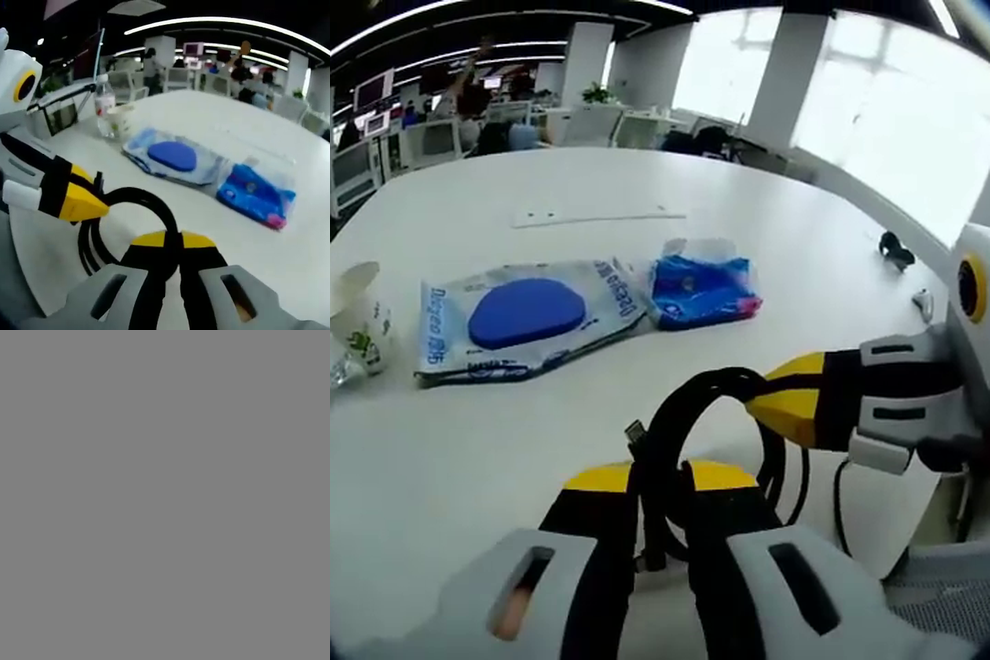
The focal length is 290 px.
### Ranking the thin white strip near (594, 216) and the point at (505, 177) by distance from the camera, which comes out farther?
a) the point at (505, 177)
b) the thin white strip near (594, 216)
a)

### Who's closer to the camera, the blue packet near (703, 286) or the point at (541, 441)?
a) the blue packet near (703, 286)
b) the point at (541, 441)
b)

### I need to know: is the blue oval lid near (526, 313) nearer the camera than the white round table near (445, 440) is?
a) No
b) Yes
a)

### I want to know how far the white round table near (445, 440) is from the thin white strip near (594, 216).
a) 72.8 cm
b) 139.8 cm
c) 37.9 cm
c)

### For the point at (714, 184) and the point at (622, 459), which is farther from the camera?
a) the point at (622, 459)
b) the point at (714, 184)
b)

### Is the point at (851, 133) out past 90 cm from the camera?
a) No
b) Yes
b)

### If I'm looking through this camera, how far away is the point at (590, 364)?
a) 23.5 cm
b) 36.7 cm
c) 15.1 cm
a)

